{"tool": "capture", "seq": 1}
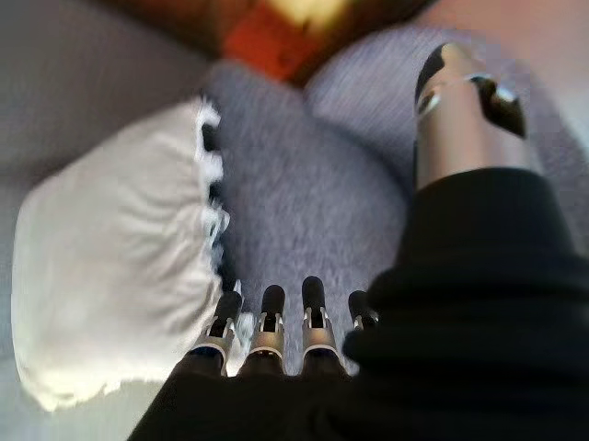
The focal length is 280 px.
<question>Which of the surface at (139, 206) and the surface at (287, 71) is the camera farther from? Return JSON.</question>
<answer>{"answer": "surface at (287, 71)"}</answer>
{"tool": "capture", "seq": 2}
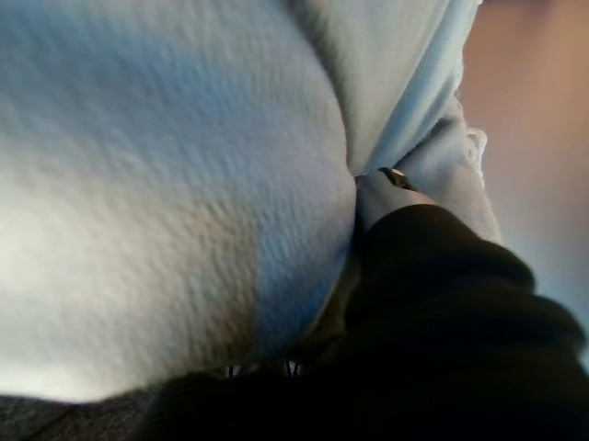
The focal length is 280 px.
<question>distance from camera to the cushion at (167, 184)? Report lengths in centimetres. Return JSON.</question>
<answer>{"answer_cm": 5.0}</answer>
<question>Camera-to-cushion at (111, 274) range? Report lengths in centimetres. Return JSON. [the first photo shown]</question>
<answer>{"answer_cm": 31.2}</answer>
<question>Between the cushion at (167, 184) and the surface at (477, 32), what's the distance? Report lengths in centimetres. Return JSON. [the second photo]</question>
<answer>{"answer_cm": 72.0}</answer>
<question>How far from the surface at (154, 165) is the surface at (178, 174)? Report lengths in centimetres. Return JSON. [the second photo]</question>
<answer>{"answer_cm": 0.4}</answer>
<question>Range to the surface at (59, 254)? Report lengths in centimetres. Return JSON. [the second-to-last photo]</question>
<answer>{"answer_cm": 34.4}</answer>
